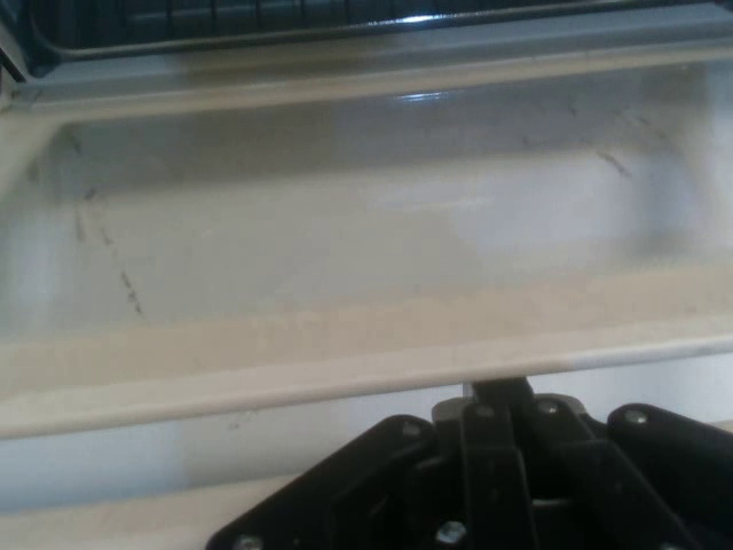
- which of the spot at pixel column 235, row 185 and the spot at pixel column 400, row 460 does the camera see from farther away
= spot at pixel column 235, row 185
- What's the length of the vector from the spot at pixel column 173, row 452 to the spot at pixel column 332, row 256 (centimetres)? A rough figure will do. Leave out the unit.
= 13
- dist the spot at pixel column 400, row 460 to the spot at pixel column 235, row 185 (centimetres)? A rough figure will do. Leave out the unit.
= 28
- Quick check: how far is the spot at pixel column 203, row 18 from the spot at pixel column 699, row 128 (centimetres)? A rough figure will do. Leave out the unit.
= 29
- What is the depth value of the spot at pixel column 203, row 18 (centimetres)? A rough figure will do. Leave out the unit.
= 40
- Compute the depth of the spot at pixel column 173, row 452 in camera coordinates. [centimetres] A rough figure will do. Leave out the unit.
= 33
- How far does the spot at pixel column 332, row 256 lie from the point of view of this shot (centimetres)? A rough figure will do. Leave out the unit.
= 37
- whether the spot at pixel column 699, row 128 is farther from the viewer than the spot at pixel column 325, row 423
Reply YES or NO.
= YES
